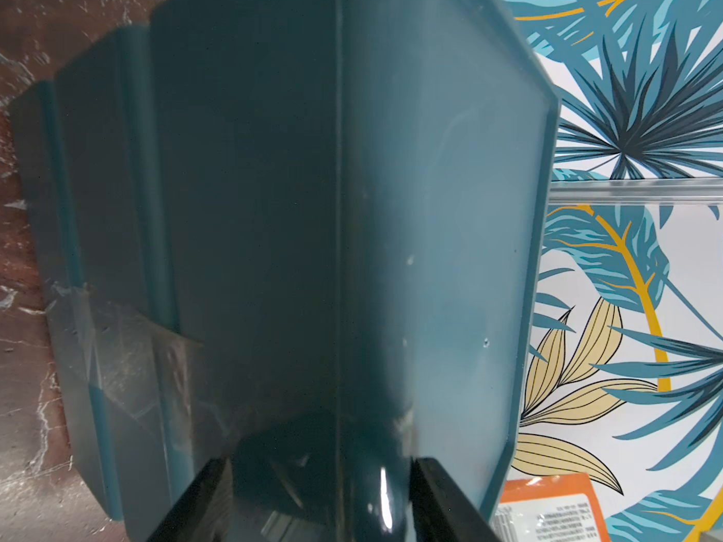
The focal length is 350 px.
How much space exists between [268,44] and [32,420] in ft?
0.82

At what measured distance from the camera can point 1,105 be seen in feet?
0.52

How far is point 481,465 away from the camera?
16.4cm

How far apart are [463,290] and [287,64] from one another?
0.240 ft

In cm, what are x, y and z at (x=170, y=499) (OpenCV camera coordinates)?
(-7.2, 8.0, 12.0)

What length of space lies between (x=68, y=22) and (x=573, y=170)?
79.5cm

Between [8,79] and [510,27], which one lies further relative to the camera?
[8,79]

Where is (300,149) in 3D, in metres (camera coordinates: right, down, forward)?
(-0.012, -0.021, 0.063)

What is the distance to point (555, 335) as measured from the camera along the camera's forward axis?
728 mm

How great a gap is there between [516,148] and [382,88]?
0.10m

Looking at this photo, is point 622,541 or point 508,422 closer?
point 508,422

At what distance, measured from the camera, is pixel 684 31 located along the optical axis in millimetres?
442

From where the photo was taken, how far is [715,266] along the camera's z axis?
65.8 cm

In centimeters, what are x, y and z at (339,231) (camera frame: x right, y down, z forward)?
(-0.4, -0.6, 6.1)

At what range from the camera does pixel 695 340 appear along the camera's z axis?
25.15 inches

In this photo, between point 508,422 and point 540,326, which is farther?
point 540,326

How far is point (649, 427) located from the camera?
63.1 cm

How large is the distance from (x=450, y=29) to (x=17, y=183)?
0.23m

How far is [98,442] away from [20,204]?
0.13 m

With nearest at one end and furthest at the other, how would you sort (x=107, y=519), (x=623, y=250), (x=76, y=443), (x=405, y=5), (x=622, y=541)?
(x=405, y=5)
(x=76, y=443)
(x=107, y=519)
(x=622, y=541)
(x=623, y=250)

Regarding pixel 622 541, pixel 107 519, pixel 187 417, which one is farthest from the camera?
pixel 622 541

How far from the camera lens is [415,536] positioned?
3.64 inches

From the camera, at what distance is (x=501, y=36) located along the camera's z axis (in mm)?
99
